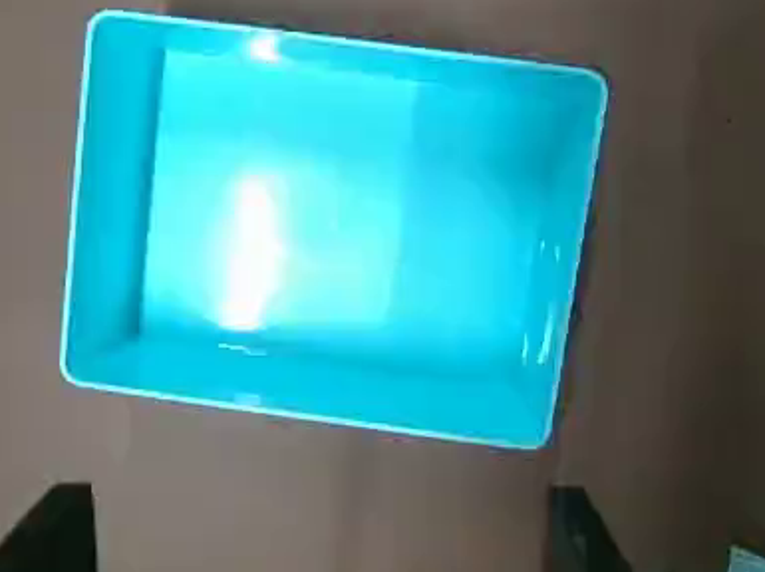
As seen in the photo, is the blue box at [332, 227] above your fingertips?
Yes
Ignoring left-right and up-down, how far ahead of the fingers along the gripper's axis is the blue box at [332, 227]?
About 0.425 m
